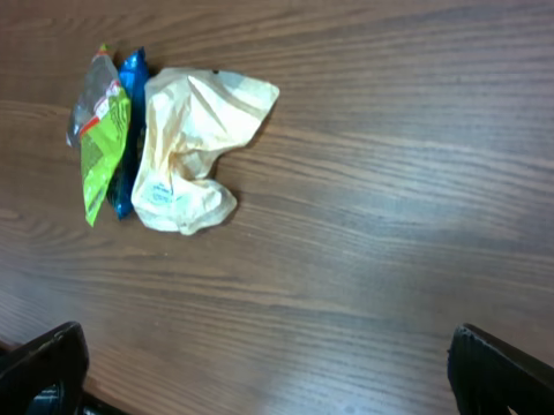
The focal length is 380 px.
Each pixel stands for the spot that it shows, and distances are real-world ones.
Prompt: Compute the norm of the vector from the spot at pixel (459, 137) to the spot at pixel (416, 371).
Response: 20.8 centimeters

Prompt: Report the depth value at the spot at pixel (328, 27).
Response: 36.7 centimeters

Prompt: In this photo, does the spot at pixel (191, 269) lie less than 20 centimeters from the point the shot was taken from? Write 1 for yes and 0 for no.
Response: 0

